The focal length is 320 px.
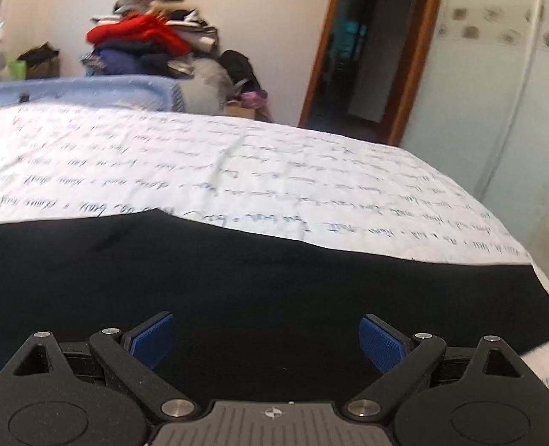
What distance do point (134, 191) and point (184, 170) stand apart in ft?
0.32

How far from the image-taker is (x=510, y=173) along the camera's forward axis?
2.573ft

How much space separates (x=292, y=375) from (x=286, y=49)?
8.508ft

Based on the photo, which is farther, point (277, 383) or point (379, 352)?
point (277, 383)

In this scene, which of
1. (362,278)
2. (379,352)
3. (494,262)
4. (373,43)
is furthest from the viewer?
(373,43)

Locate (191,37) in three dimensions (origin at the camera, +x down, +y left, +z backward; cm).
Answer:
(-126.8, 55.5, -185.5)

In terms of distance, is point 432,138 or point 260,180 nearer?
point 260,180

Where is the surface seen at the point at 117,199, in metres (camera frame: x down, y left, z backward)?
(-0.030, 0.187, -0.349)

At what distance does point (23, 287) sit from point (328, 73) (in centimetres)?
426.9

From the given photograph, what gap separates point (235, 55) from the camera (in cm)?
219.1

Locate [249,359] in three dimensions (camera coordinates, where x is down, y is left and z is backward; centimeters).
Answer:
(9.3, 1.7, -20.3)

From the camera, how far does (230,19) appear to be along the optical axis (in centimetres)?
212.5

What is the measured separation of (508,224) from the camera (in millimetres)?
775

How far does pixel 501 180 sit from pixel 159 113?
39.97 inches

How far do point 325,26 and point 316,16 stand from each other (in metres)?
0.11

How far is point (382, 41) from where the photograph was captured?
3465 millimetres

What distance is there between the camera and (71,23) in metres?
1.92

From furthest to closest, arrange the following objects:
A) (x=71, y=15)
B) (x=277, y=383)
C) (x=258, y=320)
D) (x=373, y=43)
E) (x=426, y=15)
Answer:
(x=373, y=43) > (x=71, y=15) > (x=426, y=15) > (x=258, y=320) > (x=277, y=383)

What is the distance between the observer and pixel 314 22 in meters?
2.21

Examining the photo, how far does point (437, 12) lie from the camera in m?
1.23

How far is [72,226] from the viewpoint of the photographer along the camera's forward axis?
0.915 feet

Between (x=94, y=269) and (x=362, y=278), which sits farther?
(x=362, y=278)

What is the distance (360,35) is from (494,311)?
4315 millimetres
